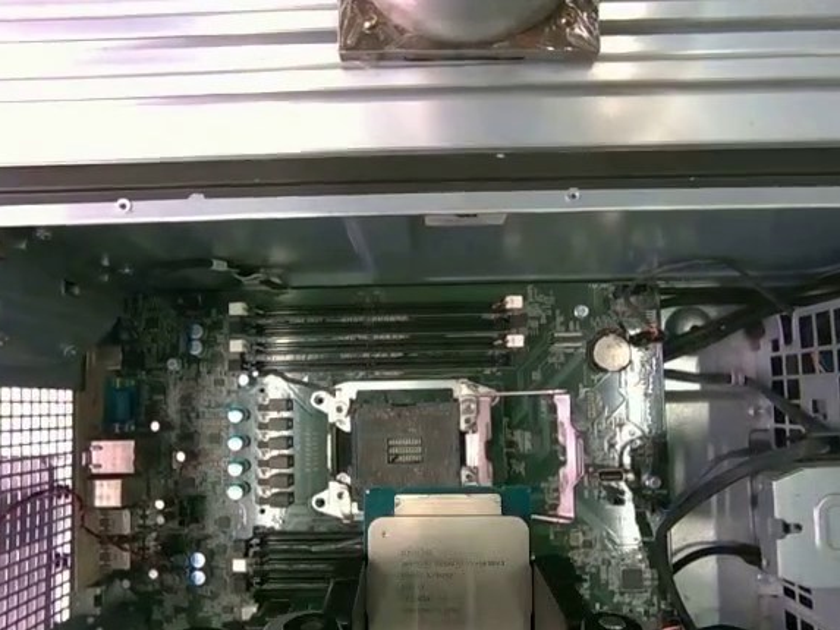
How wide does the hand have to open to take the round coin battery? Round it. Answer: 2cm.
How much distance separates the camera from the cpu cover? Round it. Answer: 32cm.
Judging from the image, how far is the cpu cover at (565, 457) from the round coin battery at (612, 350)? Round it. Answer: 6cm.
